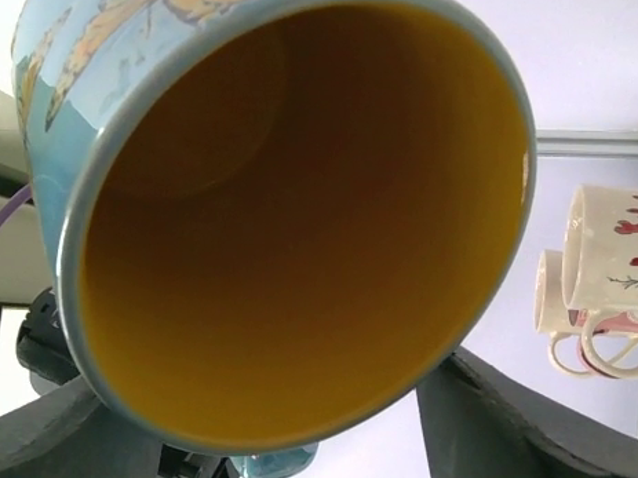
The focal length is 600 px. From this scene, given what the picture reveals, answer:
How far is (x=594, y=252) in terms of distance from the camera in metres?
0.39

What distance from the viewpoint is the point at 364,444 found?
86.5cm

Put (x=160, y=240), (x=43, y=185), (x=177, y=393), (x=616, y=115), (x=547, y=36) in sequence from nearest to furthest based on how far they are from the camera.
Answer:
(x=43, y=185), (x=177, y=393), (x=160, y=240), (x=547, y=36), (x=616, y=115)

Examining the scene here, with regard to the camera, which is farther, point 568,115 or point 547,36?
point 568,115

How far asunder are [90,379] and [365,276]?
6.7 cm

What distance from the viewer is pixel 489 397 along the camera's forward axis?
0.314ft

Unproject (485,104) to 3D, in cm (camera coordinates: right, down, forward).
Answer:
(2.9, -2.3, 10.5)

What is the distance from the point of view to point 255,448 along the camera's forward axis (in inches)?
4.29

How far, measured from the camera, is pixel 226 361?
0.404 feet

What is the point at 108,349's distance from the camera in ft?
0.31

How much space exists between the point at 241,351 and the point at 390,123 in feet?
0.20

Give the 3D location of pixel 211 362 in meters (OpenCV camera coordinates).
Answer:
(-0.022, 0.026, 0.121)

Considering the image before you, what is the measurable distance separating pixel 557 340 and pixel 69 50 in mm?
625

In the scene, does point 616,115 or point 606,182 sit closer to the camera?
point 616,115

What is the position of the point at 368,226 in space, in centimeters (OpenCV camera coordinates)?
(1.1, -0.3, 13.9)

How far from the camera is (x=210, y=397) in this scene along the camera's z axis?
4.43 inches

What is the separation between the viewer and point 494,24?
1.884 ft

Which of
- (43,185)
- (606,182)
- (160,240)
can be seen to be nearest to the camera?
(43,185)

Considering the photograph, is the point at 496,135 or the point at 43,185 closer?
the point at 43,185

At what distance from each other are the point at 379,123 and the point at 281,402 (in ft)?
0.21

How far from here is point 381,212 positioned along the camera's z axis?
13.8cm

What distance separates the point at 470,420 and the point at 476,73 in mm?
58

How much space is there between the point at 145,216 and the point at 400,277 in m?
0.07
